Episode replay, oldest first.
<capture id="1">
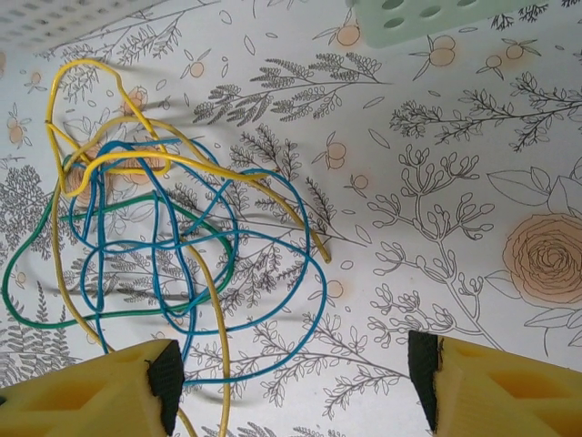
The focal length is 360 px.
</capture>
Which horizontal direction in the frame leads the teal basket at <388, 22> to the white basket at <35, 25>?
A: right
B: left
B
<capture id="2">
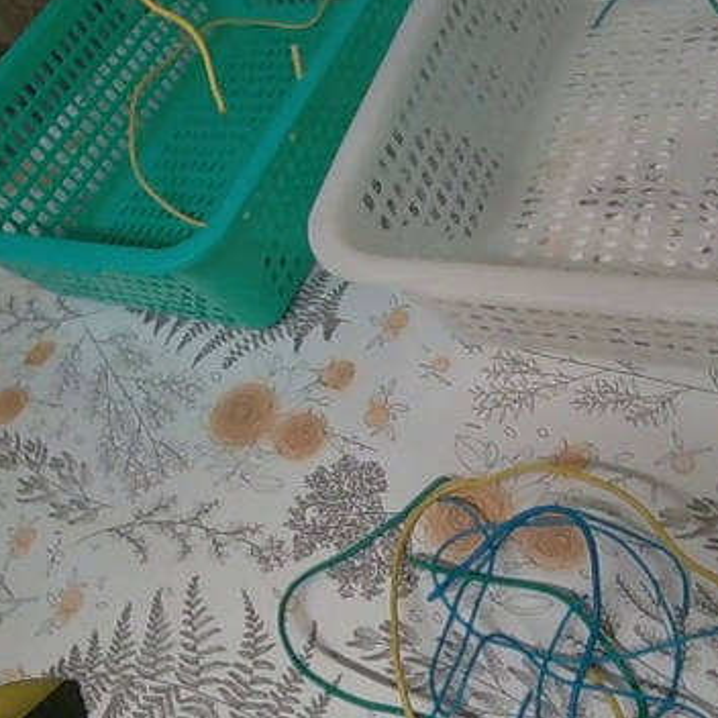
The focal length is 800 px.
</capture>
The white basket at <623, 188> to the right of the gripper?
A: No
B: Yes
B
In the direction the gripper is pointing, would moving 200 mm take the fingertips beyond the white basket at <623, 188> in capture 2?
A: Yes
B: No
B
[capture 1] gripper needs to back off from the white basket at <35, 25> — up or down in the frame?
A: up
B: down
B
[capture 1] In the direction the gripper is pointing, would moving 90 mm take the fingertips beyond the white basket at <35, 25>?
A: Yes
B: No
B
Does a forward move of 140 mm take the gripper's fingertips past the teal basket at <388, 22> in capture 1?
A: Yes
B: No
A
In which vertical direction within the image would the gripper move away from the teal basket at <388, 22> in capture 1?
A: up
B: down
B
